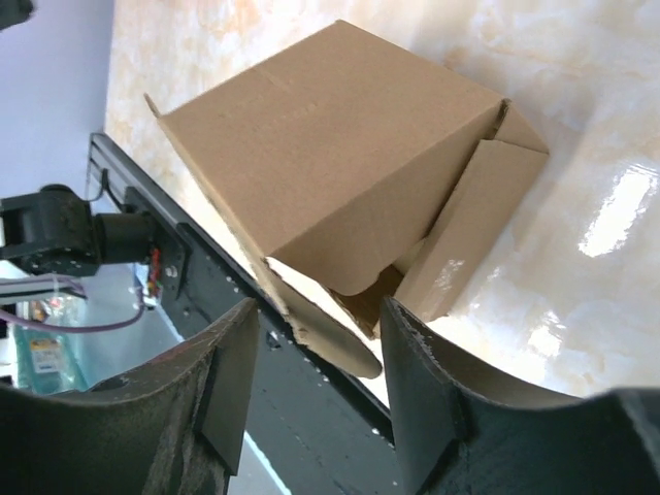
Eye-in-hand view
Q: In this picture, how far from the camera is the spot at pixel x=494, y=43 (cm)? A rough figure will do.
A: roughly 20 cm
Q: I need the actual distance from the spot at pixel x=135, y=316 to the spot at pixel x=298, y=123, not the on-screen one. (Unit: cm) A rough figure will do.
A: roughly 47 cm
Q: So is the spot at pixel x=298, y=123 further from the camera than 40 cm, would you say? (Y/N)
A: N
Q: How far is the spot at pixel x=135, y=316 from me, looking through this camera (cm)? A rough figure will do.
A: roughly 53 cm
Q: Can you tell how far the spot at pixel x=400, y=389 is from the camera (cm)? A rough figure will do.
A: roughly 11 cm
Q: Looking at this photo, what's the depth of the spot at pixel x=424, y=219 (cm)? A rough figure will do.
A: roughly 16 cm
